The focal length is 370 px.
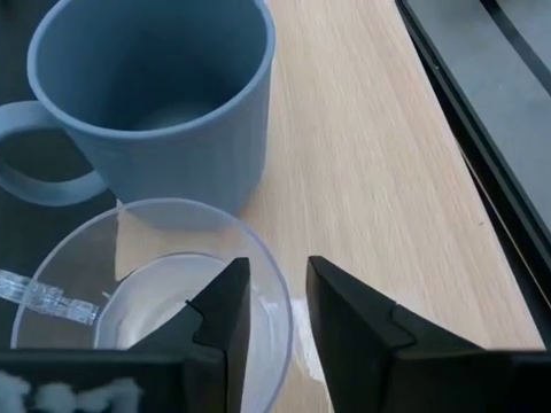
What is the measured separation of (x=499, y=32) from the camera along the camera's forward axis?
5.718 ft

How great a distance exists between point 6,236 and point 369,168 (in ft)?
1.102

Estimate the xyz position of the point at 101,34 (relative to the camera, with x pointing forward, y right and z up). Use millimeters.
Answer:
(145, -70, 69)

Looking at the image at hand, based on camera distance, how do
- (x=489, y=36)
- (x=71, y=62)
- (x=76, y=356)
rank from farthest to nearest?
(x=489, y=36) > (x=71, y=62) > (x=76, y=356)

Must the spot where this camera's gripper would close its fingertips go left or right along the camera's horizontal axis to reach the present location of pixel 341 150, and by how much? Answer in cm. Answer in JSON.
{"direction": "right", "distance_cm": 3.7}

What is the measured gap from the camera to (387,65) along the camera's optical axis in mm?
258

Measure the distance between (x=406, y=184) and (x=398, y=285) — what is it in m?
0.059

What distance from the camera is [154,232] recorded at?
191mm

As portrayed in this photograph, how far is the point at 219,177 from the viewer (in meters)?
0.148

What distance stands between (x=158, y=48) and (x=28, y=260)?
0.268 m

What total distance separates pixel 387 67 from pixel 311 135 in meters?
0.079

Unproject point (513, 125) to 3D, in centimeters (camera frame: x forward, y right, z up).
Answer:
(150.2, 90.3, 30.8)

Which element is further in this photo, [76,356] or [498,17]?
[498,17]

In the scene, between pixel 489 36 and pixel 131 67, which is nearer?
pixel 131 67

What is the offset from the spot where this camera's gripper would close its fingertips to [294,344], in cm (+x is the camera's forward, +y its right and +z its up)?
(6.7, 0.8, -4.6)

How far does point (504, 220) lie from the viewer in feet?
1.218

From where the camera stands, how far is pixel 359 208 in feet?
0.683

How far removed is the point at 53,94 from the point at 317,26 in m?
0.207

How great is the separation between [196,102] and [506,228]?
31.7 centimetres

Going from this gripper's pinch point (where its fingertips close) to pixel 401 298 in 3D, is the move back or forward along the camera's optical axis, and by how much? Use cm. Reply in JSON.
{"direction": "forward", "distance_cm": 7.7}

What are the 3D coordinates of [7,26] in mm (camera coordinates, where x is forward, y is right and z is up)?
(442, -338, 227)

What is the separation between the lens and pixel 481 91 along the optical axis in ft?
5.174

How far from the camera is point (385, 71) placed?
0.256m

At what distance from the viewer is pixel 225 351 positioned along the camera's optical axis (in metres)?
0.059

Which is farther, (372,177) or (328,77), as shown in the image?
(328,77)

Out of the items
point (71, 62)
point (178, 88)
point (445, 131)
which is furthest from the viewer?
point (445, 131)

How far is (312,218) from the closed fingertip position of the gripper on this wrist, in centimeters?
9.7
